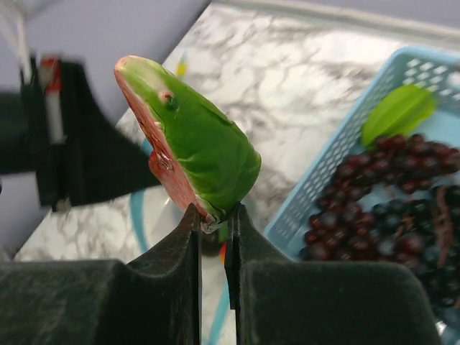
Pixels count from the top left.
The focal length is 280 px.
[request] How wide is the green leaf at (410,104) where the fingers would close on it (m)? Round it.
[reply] 0.05 meters.
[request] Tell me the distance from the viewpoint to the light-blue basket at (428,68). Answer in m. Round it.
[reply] 0.33 meters.
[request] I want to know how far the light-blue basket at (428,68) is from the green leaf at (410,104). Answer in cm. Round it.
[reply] 4 centimeters.
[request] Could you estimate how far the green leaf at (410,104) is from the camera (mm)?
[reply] 337 millimeters.
